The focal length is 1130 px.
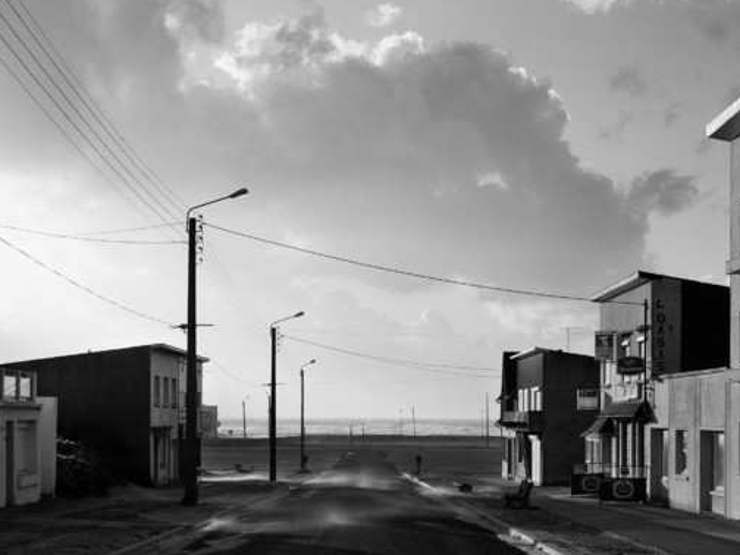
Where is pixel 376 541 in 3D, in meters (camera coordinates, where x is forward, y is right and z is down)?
(22.21, 0.13, 5.18)

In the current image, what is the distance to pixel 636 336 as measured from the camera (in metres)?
43.3

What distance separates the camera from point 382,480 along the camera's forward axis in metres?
61.9

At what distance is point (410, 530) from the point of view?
82.7ft

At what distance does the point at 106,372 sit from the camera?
5764 cm

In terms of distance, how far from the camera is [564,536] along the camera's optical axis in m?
24.6

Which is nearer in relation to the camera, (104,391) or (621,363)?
(621,363)

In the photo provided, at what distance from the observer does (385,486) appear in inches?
2110

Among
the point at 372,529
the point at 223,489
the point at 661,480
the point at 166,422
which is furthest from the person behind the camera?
the point at 166,422

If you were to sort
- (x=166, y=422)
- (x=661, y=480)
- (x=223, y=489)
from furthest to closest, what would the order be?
(x=166, y=422) > (x=223, y=489) > (x=661, y=480)

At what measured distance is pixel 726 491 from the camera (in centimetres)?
3126

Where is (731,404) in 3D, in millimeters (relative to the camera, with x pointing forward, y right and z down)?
(31113, 9869, 3466)

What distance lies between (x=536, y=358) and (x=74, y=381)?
1032 inches

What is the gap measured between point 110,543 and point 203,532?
4359 millimetres

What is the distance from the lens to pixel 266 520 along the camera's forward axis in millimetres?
29371

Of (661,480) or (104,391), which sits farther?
(104,391)

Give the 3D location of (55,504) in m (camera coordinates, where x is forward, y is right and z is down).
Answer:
(36.54, -10.24, 7.38)

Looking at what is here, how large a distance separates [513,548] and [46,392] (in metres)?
41.3

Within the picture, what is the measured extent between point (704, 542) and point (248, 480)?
42363 millimetres

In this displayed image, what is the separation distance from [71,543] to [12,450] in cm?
1447

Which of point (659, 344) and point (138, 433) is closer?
point (659, 344)

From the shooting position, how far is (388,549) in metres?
20.4

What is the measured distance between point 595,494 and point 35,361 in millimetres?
30714
